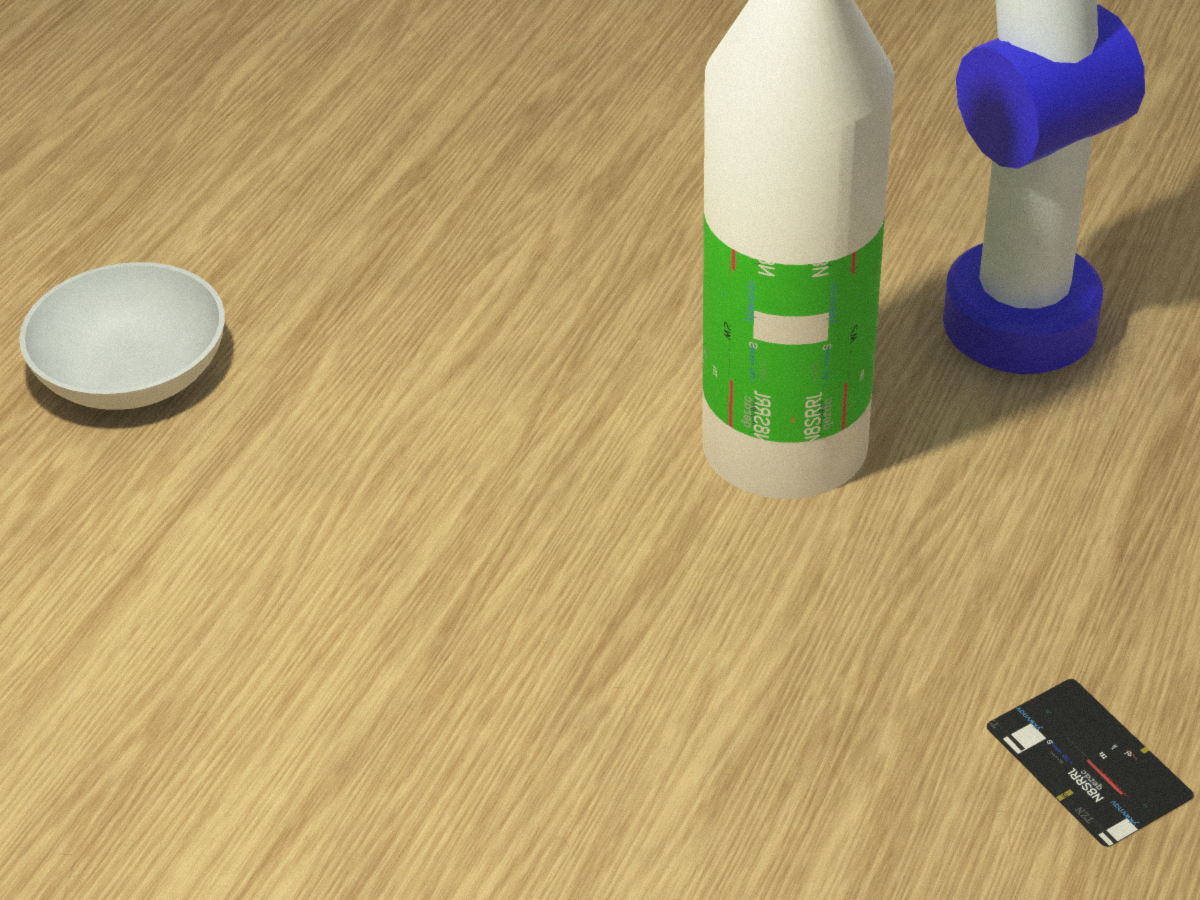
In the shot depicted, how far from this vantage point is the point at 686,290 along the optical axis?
4.428 feet

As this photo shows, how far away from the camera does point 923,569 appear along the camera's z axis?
46.61 inches

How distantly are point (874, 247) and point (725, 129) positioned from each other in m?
0.103

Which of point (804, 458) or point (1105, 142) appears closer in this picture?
point (804, 458)

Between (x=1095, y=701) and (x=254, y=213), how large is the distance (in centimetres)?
59.2

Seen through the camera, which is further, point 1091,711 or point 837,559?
point 837,559

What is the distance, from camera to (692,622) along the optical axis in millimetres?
1162

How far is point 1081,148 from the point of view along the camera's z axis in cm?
121.2

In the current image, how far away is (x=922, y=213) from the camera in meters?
1.397

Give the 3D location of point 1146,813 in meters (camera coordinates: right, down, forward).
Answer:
(0.247, 0.165, 1.068)

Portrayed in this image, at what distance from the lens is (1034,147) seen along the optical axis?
1.179 m

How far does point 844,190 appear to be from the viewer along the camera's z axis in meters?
1.093

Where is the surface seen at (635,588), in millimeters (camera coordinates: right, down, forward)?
(18, 69, 1179)

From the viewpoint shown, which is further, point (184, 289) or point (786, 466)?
point (184, 289)

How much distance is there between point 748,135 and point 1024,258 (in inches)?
9.49

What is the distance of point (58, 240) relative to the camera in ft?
4.587

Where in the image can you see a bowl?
(123,334)

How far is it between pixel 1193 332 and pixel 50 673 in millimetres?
643
